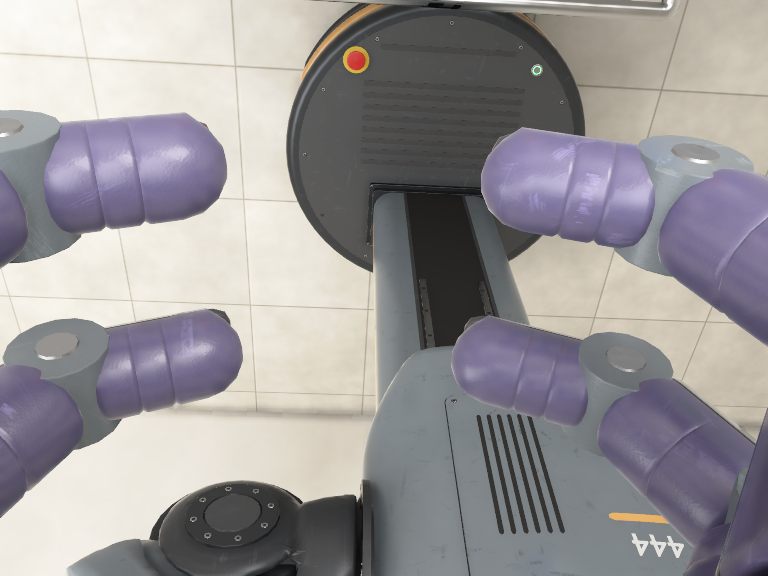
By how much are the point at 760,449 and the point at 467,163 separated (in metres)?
1.268

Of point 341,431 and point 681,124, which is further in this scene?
point 341,431

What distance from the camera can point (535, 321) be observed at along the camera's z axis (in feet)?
6.057

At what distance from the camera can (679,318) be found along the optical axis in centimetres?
185.2

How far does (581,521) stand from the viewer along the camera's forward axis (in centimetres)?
43.8

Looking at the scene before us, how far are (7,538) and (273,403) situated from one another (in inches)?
29.56

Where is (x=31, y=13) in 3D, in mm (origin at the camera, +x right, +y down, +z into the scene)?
(-738, -574, 1372)

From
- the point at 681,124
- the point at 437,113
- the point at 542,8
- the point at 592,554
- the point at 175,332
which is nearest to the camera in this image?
the point at 175,332

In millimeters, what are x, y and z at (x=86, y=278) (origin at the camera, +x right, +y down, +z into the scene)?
(-787, -25, 1734)

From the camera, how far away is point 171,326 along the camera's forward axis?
0.137 metres

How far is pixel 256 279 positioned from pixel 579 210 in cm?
167.6

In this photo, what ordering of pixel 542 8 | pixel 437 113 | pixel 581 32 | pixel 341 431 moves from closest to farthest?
pixel 542 8 < pixel 437 113 < pixel 581 32 < pixel 341 431

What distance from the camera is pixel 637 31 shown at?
1.419 m

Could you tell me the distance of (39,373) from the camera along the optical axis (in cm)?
12.2

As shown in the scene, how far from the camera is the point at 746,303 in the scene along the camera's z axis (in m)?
0.097

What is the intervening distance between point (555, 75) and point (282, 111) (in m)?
0.620

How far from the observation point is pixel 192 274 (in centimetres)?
173.5

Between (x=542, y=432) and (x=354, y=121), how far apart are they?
87.6cm

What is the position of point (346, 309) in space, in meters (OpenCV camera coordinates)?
(-0.103, 0.059, 1.809)

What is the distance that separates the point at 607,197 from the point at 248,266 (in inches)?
65.37

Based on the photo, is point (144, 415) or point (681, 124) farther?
point (144, 415)

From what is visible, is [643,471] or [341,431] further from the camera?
[341,431]

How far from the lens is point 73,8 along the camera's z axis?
53.87 inches
